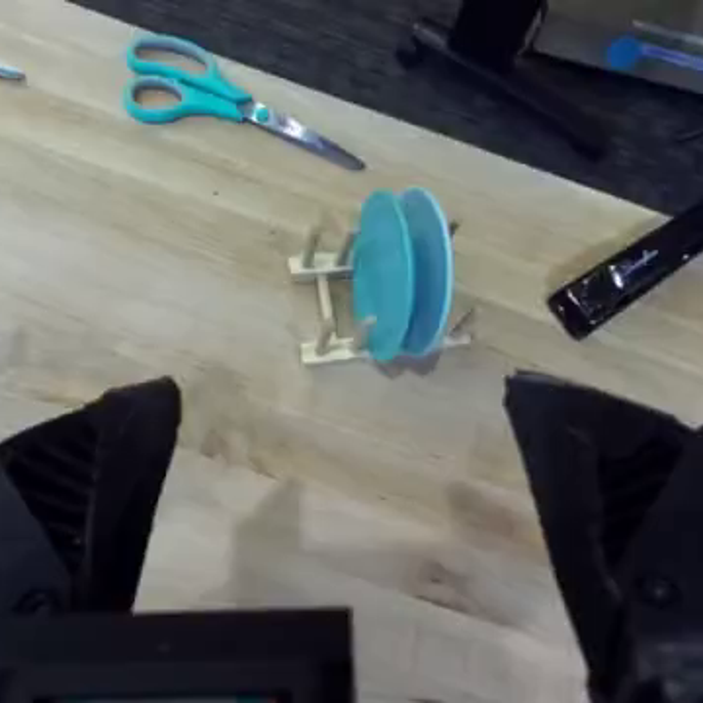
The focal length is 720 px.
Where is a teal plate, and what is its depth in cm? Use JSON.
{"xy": [383, 245], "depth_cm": 46.5}
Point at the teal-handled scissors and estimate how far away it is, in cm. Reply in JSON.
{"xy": [209, 96], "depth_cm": 56.9}
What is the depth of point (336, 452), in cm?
50.4
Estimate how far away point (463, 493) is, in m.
0.508
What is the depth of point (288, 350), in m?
0.523
